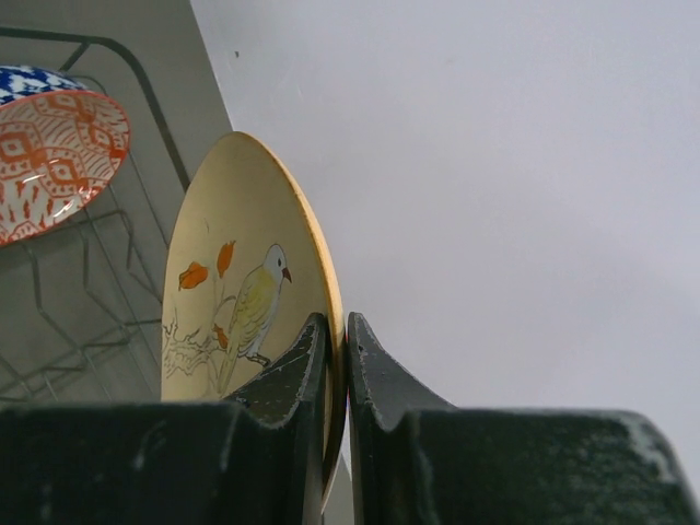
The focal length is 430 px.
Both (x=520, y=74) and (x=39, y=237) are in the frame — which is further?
(x=520, y=74)

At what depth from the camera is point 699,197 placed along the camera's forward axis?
0.32 m

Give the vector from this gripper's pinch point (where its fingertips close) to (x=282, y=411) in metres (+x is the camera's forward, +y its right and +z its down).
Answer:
(-0.078, -0.007, 0.004)

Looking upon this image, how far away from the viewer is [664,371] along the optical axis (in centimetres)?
36.7

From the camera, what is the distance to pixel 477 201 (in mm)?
394

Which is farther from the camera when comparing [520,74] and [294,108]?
[294,108]

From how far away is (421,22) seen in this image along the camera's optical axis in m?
0.37

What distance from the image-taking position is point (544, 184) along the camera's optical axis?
0.36 metres

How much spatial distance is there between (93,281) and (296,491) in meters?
0.34

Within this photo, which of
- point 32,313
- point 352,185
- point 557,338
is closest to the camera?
point 32,313

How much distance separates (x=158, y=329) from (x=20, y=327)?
0.10 meters

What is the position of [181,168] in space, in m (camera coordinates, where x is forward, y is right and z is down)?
(0.419, -0.166, -0.095)

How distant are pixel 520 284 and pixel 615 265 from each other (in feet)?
0.26

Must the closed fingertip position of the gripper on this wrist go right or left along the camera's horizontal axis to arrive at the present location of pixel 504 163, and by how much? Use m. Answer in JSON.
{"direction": "right", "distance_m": 0.139}

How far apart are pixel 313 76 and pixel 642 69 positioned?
0.925 feet

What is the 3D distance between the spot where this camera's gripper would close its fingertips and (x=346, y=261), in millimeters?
338

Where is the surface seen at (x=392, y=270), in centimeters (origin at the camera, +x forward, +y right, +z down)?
(46.2, 4.5, 0.5)

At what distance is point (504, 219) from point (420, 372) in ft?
0.66

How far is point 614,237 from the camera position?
0.35 m

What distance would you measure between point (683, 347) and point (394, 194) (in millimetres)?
283

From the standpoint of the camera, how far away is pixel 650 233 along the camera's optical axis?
0.34m

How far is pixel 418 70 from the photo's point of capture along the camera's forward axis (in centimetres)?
38.0

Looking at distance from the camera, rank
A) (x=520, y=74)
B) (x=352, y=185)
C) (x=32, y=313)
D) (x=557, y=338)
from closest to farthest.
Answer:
(x=32, y=313)
(x=520, y=74)
(x=557, y=338)
(x=352, y=185)

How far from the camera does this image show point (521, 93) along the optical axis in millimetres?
348

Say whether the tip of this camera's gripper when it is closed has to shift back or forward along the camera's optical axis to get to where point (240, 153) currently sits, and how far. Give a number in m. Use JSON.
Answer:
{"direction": "forward", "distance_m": 0.039}

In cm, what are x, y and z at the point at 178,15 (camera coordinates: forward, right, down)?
(44.1, -17.8, -26.1)

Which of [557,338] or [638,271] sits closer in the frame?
[638,271]
